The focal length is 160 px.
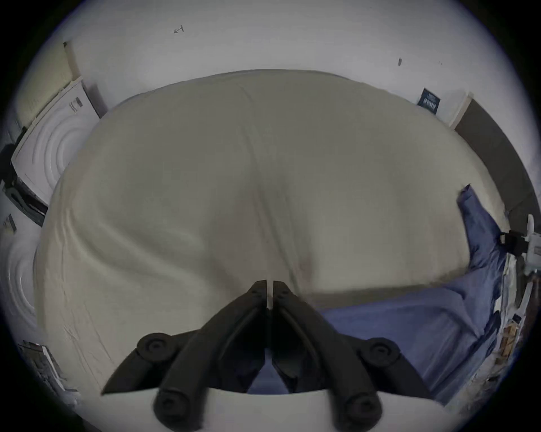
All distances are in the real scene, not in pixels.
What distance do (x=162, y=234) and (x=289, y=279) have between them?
0.458 feet

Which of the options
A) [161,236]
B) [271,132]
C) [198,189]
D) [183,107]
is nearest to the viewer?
[161,236]

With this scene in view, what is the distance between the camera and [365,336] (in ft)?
0.345

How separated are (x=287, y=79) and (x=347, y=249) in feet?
1.645

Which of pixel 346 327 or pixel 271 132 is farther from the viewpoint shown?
pixel 271 132

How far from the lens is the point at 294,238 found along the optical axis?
14.9cm

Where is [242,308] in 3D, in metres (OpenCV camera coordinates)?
(-0.015, 0.050, 0.076)

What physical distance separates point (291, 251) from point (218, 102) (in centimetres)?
34.5

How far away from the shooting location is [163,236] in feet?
0.484

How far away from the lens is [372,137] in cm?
23.2

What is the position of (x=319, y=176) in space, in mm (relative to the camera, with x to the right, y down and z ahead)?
(58, -49, 183)

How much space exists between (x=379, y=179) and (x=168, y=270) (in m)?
0.279

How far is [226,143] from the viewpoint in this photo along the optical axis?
0.686ft

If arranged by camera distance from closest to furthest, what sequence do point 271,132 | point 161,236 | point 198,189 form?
point 161,236 → point 198,189 → point 271,132

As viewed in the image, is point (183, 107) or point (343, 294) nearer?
point (343, 294)

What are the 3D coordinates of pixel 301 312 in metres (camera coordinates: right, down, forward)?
(0.016, 0.049, 0.071)

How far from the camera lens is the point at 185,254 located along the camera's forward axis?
5.51 inches

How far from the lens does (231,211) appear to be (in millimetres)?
160

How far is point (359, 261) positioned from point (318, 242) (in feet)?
0.155

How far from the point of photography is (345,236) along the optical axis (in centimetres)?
15.1

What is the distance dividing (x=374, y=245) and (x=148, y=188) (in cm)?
28.9

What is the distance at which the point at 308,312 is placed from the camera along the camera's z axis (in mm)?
71
